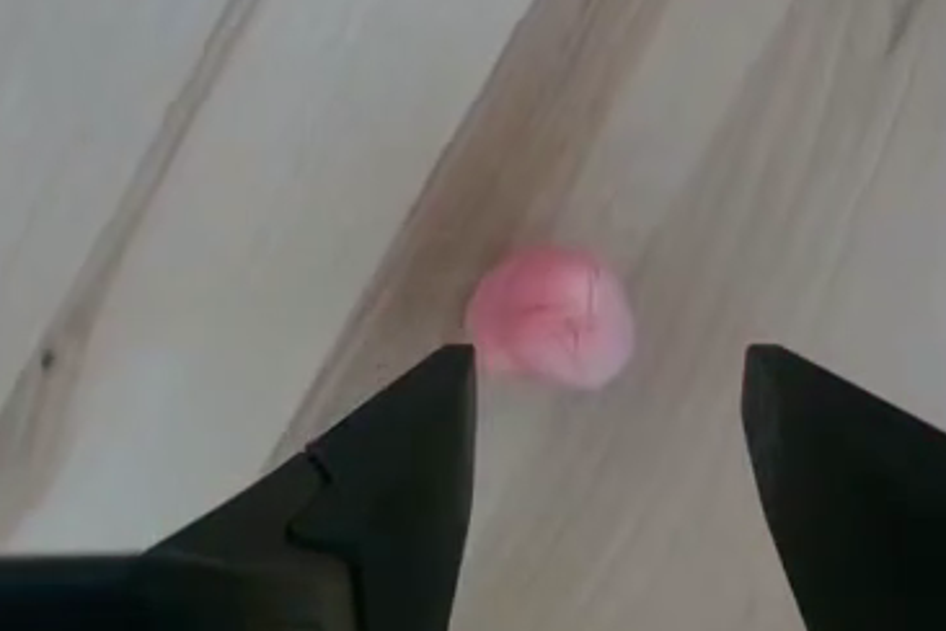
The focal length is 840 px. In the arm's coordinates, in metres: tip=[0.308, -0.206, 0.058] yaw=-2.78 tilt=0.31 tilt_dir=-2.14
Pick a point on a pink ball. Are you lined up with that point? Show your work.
Pink ball: at (554, 316)
Spot straight below the gripper: (538, 310)
Error right in the image ~ 0.003 m
Error up in the image ~ -0.001 m
Image right, in the arm's axes = (cos(yaw), sin(yaw)) = (cos(-2.78), sin(-2.78)) = (-0.935, -0.354)
Image up, in the arm's axes = (-sin(yaw), cos(yaw)) = (0.354, -0.935)
Move = error right * image right + error up * image up = 0.003 * (-0.935, -0.354) + (-0.001) * (0.354, -0.935) = (-0.003, 0.000) m
Target = tip + move = (0.308, -0.206) + (-0.003, 0.000) = (0.305, -0.206) m
Length of the move = sqrt((-0.003)**2 + 0.000**2) = 0.003 m
Lined up (within 0.02 m)? 0.003 < 0.02, so yes
